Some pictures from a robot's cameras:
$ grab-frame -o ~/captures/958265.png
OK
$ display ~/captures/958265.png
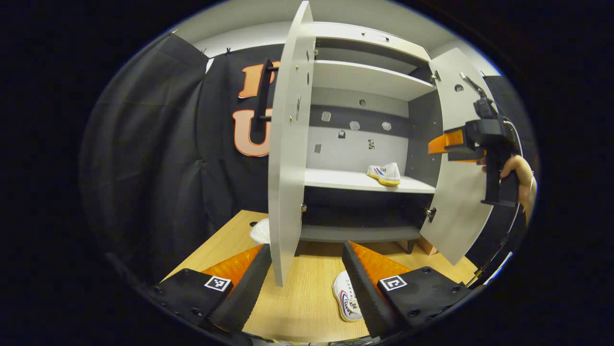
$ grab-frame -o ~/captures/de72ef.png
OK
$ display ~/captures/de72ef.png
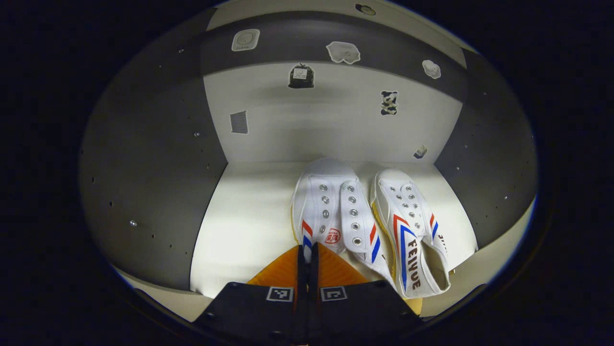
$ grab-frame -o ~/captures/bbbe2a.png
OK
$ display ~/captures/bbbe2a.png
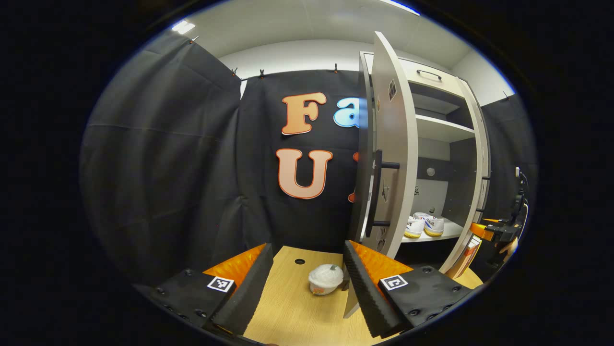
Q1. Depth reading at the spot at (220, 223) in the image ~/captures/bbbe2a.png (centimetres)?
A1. 72

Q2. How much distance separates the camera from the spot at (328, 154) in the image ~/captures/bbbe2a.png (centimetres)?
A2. 83

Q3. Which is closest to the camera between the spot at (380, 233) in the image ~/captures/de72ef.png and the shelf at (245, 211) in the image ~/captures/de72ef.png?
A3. spot at (380, 233) in the image ~/captures/de72ef.png

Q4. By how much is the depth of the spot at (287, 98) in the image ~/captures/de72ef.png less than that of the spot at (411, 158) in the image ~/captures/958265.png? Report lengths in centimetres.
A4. 40

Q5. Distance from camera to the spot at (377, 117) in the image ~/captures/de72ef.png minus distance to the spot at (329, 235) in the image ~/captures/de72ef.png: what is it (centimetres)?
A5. 7

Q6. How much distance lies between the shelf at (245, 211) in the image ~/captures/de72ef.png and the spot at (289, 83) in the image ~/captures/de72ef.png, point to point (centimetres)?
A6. 22

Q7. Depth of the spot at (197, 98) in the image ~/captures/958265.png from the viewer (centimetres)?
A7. 71

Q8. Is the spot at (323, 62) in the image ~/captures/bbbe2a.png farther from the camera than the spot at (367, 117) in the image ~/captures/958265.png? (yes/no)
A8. Yes

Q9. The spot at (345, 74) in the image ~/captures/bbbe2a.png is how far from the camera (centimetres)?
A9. 81

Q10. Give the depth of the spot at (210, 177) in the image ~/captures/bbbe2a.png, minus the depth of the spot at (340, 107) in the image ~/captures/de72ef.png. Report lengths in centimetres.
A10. 48

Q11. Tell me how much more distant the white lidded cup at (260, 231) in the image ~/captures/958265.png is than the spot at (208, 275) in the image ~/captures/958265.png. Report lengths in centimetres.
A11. 37

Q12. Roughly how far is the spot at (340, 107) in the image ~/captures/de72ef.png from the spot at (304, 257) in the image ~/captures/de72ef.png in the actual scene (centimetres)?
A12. 22

